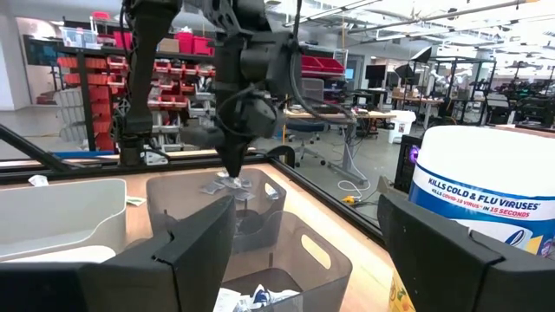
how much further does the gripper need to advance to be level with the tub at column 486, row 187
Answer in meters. 0.089 m
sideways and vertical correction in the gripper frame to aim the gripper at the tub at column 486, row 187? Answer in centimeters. Right: 14.3 cm, down: 3.8 cm
